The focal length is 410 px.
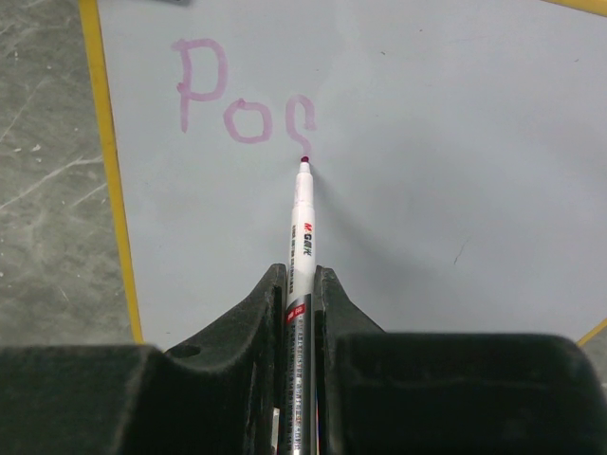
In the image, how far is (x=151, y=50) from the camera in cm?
15.5

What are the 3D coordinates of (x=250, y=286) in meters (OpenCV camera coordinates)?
(-0.032, 0.037, 0.256)

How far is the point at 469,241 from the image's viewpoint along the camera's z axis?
9.21 inches

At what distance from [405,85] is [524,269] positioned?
15.7cm

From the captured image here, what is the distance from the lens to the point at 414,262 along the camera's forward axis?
24.5 cm

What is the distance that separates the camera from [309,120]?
17.7cm

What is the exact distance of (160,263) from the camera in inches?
9.34

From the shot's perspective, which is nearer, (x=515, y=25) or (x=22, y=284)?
(x=515, y=25)

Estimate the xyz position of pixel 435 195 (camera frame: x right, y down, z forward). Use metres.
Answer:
(0.068, -0.016, 0.209)

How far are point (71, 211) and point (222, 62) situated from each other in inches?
9.45

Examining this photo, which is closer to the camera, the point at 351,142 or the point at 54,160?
the point at 351,142

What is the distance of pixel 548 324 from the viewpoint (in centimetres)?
30.3

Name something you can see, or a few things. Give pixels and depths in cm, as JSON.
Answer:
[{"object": "white marker", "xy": [302, 223], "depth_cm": 15.7}]

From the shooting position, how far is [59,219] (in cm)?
33.2

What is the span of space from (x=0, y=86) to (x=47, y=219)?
0.388ft

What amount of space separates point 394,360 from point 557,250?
0.256 m

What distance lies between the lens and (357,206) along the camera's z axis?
0.212 m
